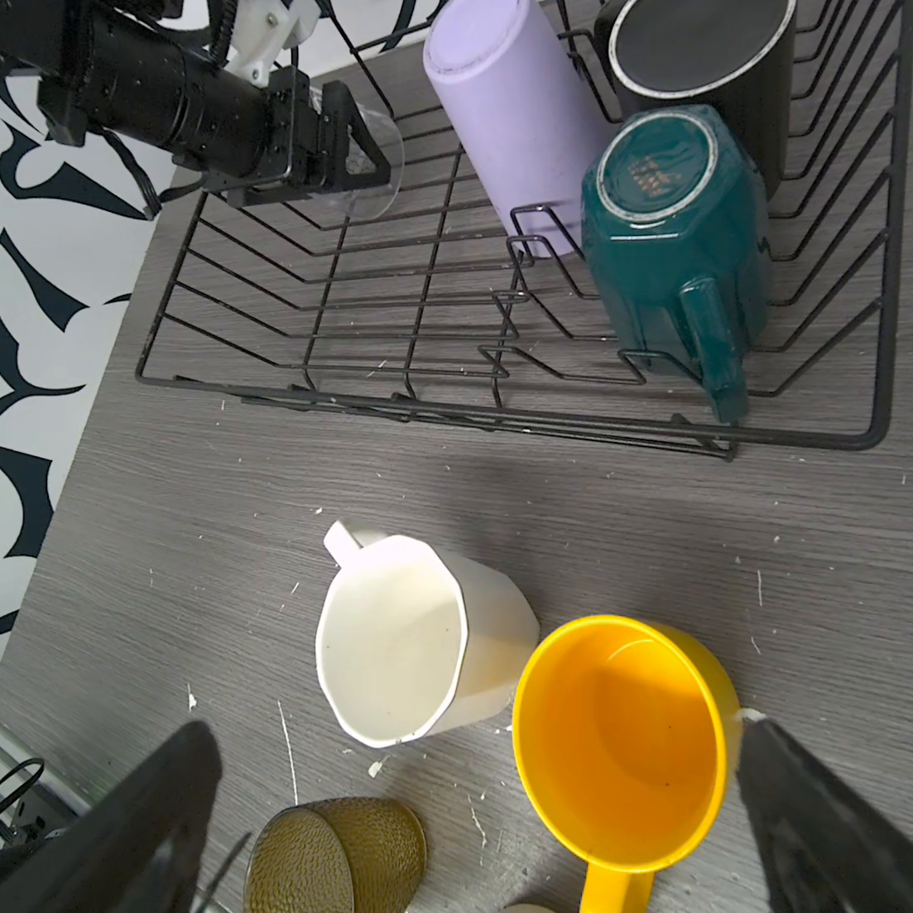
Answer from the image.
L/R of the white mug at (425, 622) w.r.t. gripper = left
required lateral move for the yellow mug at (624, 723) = right
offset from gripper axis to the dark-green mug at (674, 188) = 7.0 centimetres right, 7.0 centimetres up
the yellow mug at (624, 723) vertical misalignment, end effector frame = 17.1 centimetres down
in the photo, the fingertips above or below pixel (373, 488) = below
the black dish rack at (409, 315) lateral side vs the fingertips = left
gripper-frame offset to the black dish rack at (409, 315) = 6.7 centimetres left, 3.7 centimetres down, 37.9 centimetres forward
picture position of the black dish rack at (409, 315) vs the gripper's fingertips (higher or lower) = higher
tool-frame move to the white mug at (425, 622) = 3.8 centimetres left, 15.1 centimetres down, 18.0 centimetres forward
